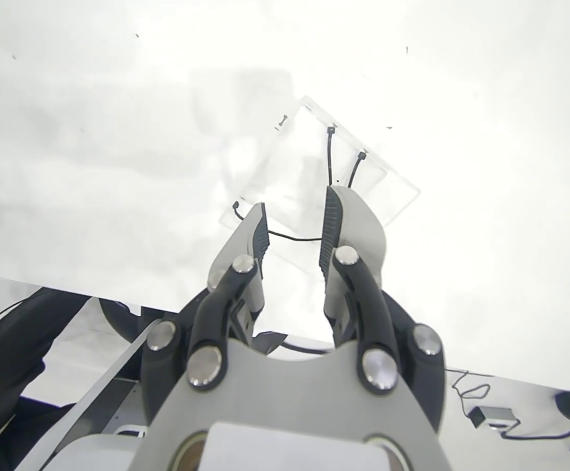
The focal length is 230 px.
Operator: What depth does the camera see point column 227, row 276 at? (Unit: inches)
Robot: 3.4 inches
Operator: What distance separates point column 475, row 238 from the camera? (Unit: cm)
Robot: 20.1 centimeters
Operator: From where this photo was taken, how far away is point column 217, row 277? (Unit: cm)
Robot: 8.9 centimeters
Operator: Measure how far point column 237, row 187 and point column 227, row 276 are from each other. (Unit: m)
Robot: 0.107 meters
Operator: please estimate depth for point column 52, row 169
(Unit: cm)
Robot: 17.2 centimeters
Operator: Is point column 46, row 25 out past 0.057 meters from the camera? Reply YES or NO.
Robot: YES
